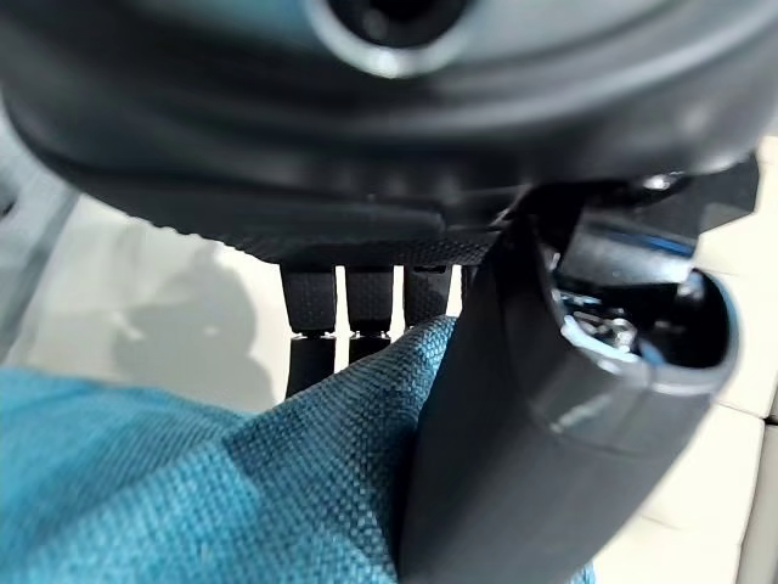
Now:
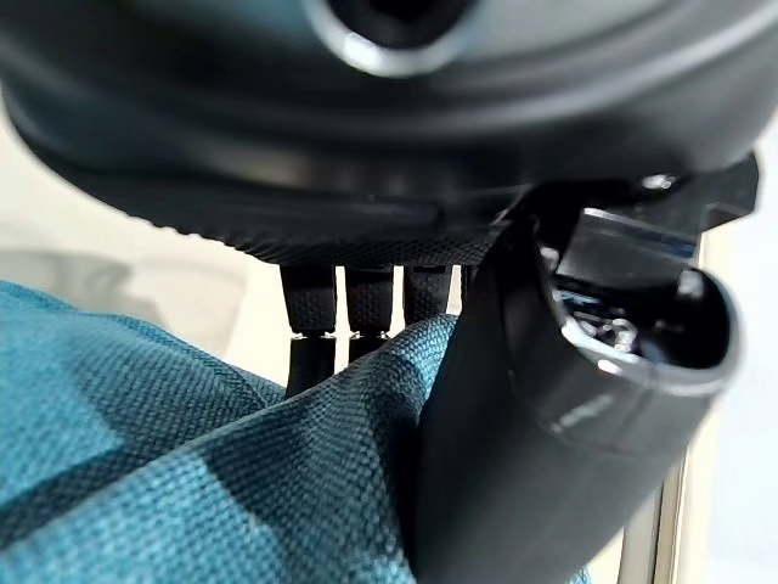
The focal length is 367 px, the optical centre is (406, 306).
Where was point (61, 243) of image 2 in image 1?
[256, 302]
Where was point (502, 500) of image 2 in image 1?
on the gripper
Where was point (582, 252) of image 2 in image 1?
on the gripper
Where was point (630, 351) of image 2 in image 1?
on the gripper
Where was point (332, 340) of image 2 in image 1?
on the gripper
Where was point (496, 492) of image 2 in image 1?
on the gripper
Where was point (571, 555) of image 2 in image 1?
on the gripper
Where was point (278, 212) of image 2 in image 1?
on the gripper
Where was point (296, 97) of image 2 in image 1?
on the gripper
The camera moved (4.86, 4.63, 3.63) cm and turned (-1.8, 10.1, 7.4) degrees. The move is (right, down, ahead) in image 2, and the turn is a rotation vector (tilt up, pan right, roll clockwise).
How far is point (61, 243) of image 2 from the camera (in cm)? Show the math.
Match in image 1: (256, 302)
Lens distortion: small
With the camera's turn undone = (256, 302) rotated by (1.8, -10.1, -7.4) degrees = (174, 315)
Disparity in x = 174 - 61 = 113 px
Pixels from centre = 174 - 406 = -232 px
Depth = (focal length · move right - pixels from centre · move ahead) / disparity = (367 · 4.86 - (-232) · 3.63) / 113 = (1783.62 - (-842.16)) / 113 = 2625.78 / 113 = 23.2 cm
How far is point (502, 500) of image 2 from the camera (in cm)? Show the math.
Match in image 1: it moves with the camera, so can't triangulate
Depth by eye ≈ 6.5 cm
